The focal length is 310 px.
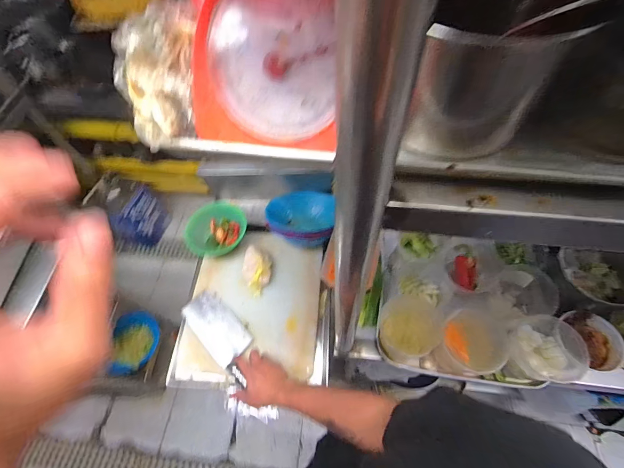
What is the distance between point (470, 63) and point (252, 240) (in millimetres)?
750

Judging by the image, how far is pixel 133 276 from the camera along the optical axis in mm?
1635

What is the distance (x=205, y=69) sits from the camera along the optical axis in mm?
222

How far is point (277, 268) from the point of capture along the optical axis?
33.05 inches

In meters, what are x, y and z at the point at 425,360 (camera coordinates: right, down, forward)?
(0.231, 0.256, 0.624)

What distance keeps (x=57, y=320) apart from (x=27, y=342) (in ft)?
0.04

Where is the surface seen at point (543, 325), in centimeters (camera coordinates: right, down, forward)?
(45.3, 17.9, 60.2)

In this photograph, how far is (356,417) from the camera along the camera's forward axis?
0.50 metres

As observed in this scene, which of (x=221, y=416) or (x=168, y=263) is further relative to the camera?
(x=168, y=263)

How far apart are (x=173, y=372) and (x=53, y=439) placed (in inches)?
42.02

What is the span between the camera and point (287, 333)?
30.02 inches

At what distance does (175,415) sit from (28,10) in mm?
1819

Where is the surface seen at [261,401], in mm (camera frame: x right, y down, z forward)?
(-99, 328, 603)

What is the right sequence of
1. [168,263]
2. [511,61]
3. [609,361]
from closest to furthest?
1. [511,61]
2. [609,361]
3. [168,263]

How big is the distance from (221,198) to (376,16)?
3.171 feet

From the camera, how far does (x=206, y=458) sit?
126.4 centimetres

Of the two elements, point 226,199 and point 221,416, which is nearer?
point 226,199

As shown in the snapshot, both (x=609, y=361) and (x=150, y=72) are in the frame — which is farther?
(x=609, y=361)

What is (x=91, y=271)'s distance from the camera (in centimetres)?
14.0

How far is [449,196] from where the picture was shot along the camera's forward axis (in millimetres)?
228

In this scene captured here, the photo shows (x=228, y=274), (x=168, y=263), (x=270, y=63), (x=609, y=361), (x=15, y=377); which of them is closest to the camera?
(x=15, y=377)

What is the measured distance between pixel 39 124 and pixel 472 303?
1.69 metres

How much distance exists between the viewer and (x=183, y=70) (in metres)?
0.24
